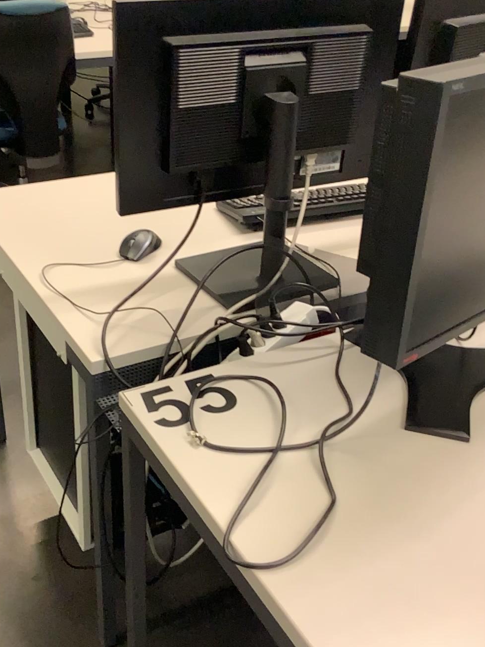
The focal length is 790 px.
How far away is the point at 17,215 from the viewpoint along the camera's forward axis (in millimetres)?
1740

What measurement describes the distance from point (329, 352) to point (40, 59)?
7.01 ft

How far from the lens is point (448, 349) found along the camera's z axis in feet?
4.38

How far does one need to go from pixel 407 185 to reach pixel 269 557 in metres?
0.47

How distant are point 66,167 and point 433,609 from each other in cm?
273

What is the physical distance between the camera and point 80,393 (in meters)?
1.50

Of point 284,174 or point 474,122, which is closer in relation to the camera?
point 474,122

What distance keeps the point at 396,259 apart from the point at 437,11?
766 mm

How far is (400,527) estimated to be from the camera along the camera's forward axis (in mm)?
998

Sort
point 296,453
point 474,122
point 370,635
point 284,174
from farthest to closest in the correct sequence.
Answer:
point 284,174, point 296,453, point 474,122, point 370,635

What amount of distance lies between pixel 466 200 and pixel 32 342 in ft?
3.33

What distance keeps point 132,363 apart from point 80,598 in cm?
73

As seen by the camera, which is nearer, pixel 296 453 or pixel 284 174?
pixel 296 453

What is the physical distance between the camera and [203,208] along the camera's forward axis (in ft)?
6.10

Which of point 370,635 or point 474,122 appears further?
point 474,122

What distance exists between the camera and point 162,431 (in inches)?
44.5

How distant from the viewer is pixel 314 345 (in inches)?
53.7

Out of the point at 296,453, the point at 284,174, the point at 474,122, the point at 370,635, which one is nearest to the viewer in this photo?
the point at 370,635

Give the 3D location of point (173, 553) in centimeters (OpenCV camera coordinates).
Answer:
(-14, 47, 160)

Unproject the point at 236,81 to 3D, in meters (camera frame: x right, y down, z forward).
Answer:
(-0.01, -0.42, 1.39)

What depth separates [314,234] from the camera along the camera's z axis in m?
1.77

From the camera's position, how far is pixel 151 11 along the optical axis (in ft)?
4.07

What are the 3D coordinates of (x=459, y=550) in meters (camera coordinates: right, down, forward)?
(0.26, 0.28, 0.97)
